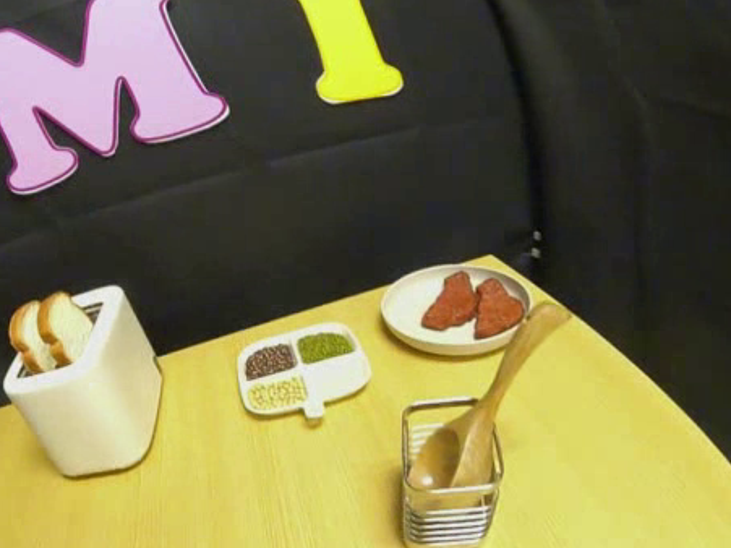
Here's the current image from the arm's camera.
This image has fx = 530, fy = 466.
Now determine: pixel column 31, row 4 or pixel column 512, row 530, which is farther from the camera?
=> pixel column 31, row 4
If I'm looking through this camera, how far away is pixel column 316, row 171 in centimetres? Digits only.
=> 81.8
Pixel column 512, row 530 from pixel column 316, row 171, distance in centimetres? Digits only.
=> 63.5
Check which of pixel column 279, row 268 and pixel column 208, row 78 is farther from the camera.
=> pixel column 279, row 268
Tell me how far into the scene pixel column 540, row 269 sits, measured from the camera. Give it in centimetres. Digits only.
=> 107.3
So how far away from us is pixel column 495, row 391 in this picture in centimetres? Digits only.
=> 36.9
